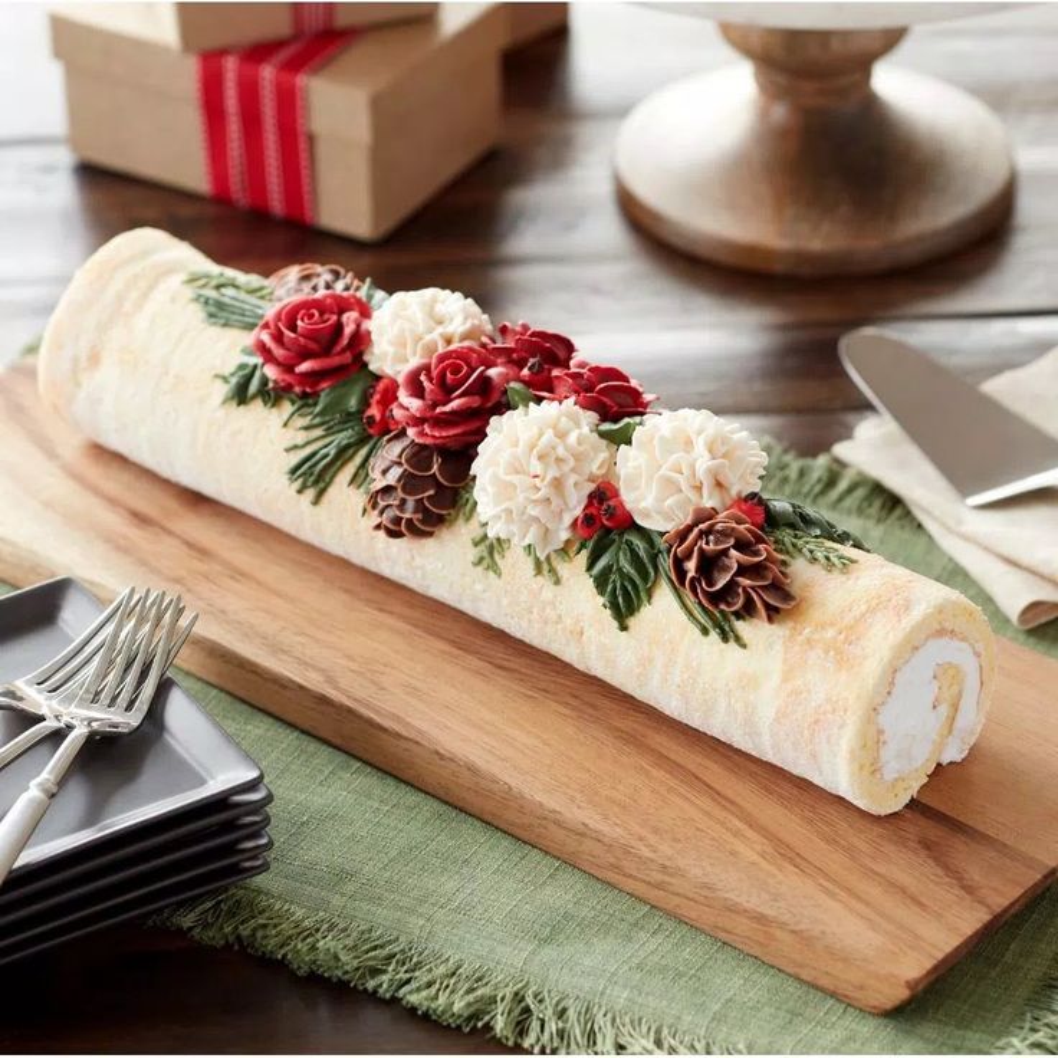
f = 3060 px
Give the 3D distance separating the cake stand pedestal at (x=814, y=160) and the metal serving spatula at (x=950, y=420). 256 millimeters.
Tell me the distance between the camera and the metal serving spatula at (x=950, y=420). 1290 millimeters.
Guess how far the buttercream pinecone at (x=728, y=565) is from the lens. 1080 millimeters.
